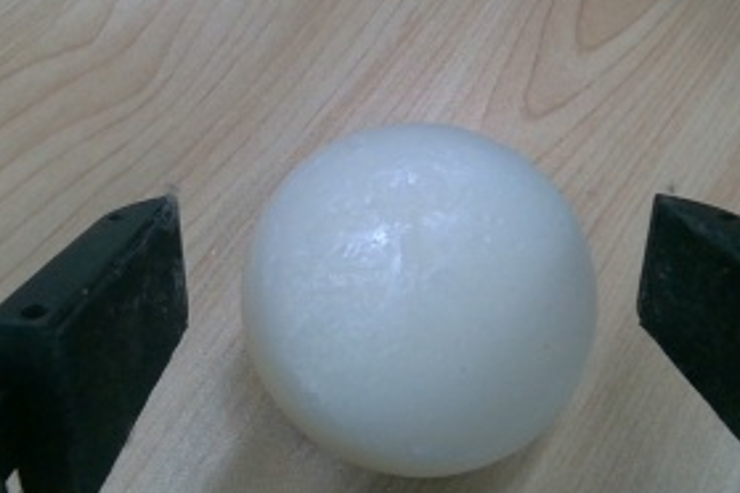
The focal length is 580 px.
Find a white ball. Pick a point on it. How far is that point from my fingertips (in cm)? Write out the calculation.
Where the fingertips would meet: at (402, 232), depth ≈ 11.4 cm
White ball: at (420, 274), depth ≈ 9.7 cm
Ahead = object depth − fingertip depth = 9.7 − 11.4 = -1.7 cm
Right of the fingertips ≈ 0.2 cm
Down from the fingertips ≈ 0.6 cm
Total distance = √(ahead² + right² + down²) = √((-1.7)² + 0.2² + 0.6²) = 1.8 cm
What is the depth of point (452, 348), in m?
0.093
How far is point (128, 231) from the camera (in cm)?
8.4
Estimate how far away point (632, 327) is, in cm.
12.9
